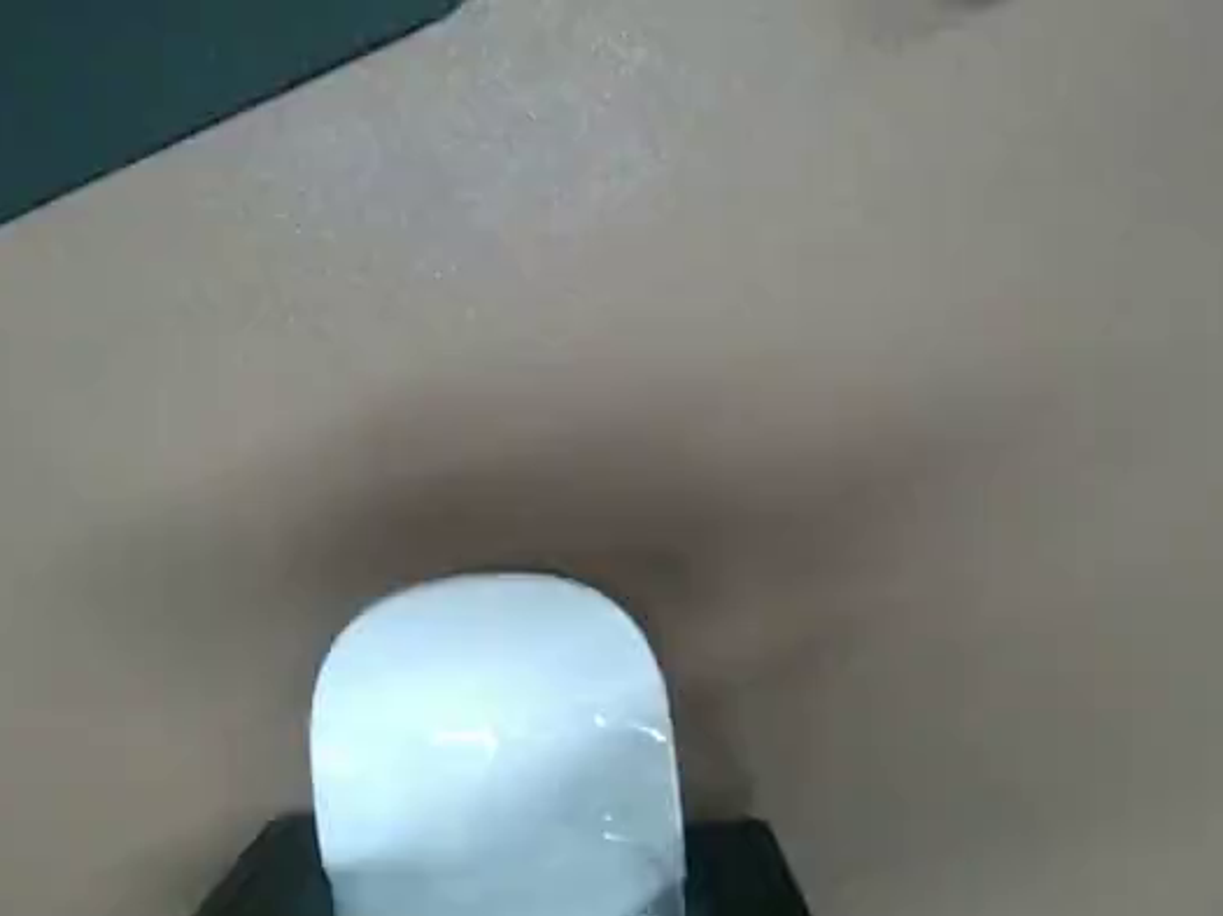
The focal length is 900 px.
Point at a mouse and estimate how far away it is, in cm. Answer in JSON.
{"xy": [492, 751], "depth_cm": 12.9}
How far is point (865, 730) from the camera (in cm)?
15.8
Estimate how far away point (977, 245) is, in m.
0.138
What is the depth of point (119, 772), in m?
0.161
